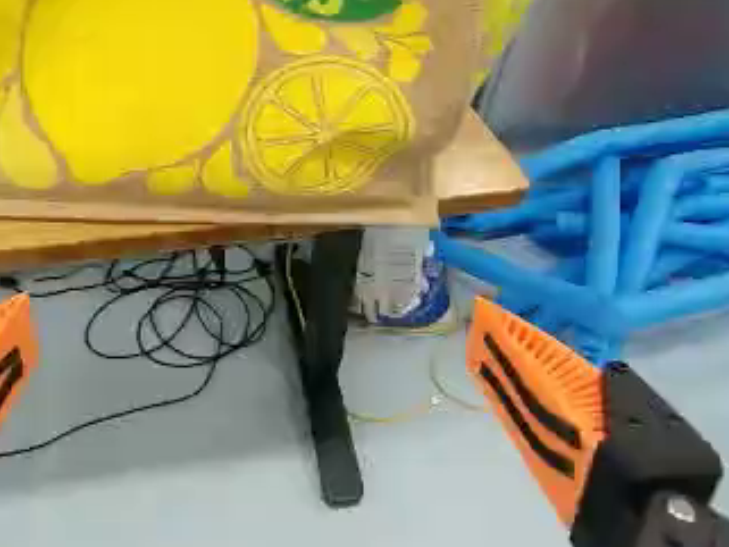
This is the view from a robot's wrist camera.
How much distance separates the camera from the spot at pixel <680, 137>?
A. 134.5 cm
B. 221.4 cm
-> A. 134.5 cm
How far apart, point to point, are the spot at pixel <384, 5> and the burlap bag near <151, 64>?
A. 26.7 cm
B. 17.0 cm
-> B. 17.0 cm
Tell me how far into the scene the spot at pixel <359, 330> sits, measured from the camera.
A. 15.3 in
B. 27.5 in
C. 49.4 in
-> C. 49.4 in
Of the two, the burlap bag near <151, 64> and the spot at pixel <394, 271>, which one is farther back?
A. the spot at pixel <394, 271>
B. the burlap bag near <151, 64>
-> A. the spot at pixel <394, 271>
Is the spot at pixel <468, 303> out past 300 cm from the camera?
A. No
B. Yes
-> A. No
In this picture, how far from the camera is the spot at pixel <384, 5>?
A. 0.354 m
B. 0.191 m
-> A. 0.354 m
